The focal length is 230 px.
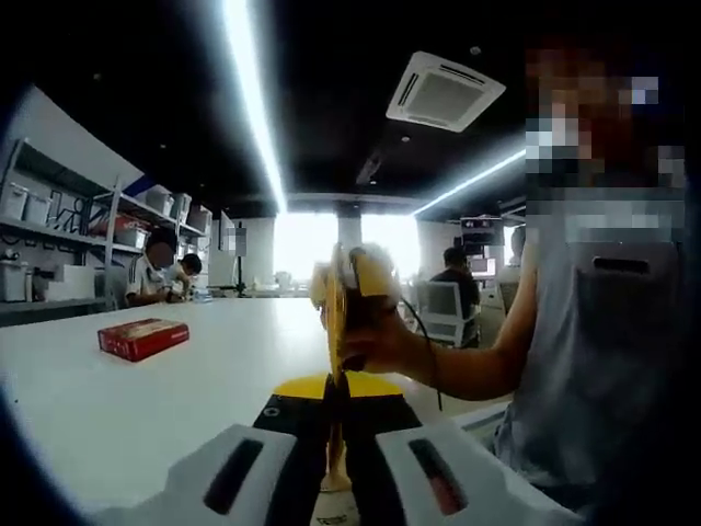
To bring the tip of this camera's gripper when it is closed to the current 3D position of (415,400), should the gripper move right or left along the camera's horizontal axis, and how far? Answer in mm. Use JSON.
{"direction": "right", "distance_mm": 101}

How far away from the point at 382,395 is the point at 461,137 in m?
3.421

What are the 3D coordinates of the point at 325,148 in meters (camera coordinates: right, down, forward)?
(-0.300, -1.744, 3.113)

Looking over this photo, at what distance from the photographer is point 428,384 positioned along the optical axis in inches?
10.94

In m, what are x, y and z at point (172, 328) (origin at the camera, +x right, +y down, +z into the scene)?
(-0.461, 0.164, 0.473)

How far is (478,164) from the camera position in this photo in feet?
10.294

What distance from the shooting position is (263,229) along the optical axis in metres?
4.906

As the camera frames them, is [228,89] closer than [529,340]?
No

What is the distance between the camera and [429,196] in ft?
14.734

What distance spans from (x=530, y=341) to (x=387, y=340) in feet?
0.744

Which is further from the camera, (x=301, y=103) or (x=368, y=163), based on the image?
(x=368, y=163)

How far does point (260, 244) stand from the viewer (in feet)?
15.904

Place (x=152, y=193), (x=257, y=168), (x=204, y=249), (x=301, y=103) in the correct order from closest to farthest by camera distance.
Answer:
(x=301, y=103), (x=152, y=193), (x=257, y=168), (x=204, y=249)

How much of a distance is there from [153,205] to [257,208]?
2.652m

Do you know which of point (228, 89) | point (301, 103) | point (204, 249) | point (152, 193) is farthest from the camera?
point (204, 249)

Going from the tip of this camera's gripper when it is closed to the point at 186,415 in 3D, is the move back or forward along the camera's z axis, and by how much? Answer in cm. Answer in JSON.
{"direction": "forward", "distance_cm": 7.2}

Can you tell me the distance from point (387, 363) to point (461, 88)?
2258 mm

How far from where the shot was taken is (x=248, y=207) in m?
4.927

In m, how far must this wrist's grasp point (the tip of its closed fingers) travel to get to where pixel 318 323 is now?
0.773

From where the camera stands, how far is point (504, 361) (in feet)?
0.875

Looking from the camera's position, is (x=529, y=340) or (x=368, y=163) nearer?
(x=529, y=340)

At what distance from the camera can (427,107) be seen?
71.05 inches

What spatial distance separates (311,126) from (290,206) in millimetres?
2592

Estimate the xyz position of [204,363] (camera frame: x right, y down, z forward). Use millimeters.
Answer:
(-296, 202, 387)

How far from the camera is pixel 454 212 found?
17.025ft

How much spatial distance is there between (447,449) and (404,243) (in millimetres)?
5314

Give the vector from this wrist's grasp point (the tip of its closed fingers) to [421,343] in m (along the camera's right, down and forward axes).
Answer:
(0.102, 0.052, 0.162)
